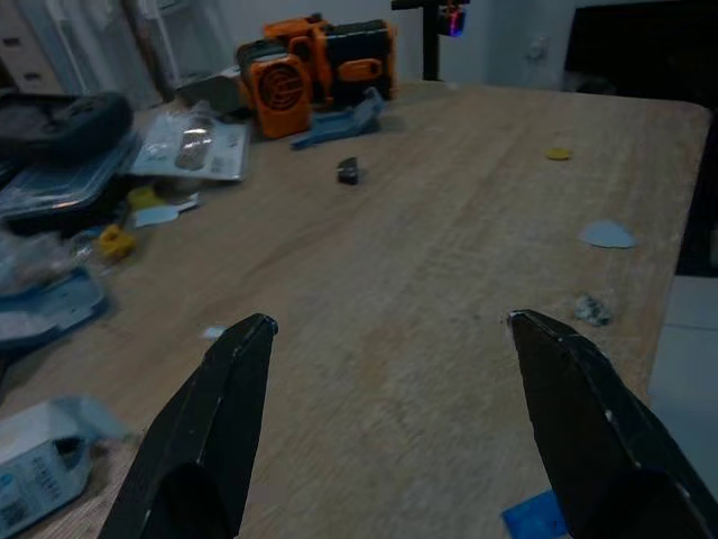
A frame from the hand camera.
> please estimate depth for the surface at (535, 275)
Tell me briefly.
0.31 meters from the camera.
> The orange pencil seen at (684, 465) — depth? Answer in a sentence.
I can't see the orange pencil here.
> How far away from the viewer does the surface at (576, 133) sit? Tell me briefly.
Somewhere near 0.45 meters.
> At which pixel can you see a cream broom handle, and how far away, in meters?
I don't see any cream broom handle in this image.
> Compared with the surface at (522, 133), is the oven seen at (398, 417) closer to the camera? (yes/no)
I don't see the oven anywhere in the frame.
